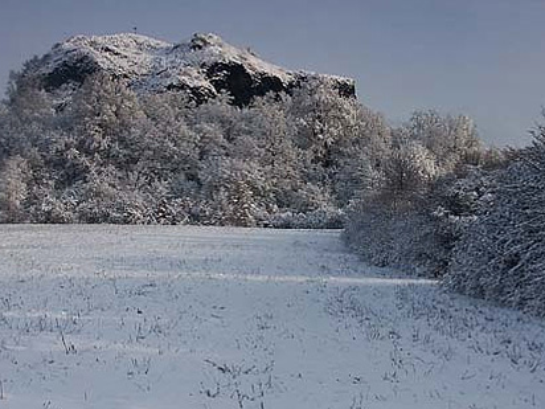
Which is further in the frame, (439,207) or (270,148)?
(270,148)

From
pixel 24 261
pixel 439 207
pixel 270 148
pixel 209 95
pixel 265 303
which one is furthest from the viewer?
pixel 209 95

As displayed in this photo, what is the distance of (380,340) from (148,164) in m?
45.2

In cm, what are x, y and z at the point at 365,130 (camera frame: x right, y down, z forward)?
(1113, -897, 6524)

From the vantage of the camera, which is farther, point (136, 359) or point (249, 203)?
point (249, 203)

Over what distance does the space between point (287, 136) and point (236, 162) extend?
1107 centimetres

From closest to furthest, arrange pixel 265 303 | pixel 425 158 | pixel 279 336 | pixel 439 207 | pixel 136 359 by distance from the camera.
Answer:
pixel 136 359
pixel 279 336
pixel 265 303
pixel 439 207
pixel 425 158

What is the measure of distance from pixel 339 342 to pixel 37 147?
156ft

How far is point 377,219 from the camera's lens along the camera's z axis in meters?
33.8

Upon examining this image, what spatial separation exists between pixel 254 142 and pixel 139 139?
12.2 metres

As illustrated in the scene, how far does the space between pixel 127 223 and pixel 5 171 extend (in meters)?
11.7

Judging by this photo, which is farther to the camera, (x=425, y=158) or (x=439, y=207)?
(x=425, y=158)

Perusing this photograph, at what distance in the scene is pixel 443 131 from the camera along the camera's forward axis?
60.7 m

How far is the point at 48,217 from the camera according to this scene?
45111 mm

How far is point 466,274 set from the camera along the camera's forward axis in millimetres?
17496

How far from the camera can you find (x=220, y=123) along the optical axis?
62385 millimetres

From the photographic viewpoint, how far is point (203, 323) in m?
12.4

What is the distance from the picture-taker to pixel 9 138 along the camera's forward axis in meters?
52.5

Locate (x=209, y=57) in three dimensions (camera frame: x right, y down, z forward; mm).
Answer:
(-9089, -21286, 75998)

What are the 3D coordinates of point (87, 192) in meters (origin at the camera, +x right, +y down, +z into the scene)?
(-16.84, -1.08, 47.54)

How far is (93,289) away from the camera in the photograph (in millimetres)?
15555

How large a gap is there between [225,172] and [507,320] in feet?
127

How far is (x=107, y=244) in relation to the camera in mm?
28646
